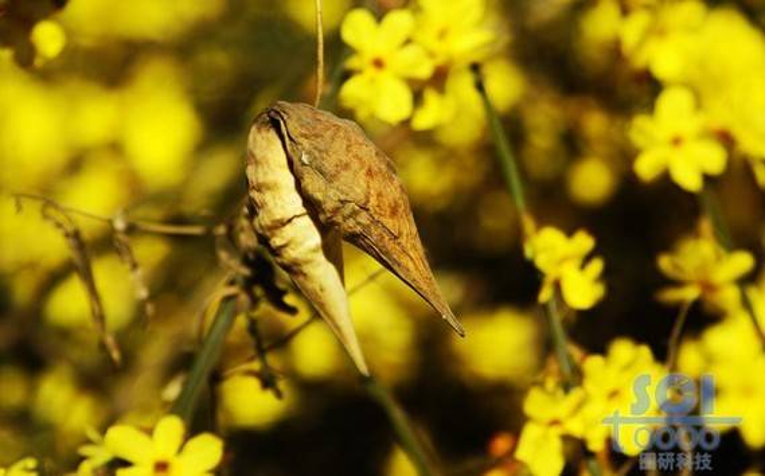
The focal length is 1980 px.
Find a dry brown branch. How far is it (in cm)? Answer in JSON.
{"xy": [82, 272], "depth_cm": 47.7}
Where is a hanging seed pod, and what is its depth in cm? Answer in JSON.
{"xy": [331, 207], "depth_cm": 41.5}
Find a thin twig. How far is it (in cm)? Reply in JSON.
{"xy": [129, 223], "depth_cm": 49.3}
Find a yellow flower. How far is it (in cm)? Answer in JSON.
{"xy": [382, 65], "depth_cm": 48.0}
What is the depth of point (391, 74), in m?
0.481
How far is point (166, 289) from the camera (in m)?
0.617
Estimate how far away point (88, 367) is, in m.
0.615
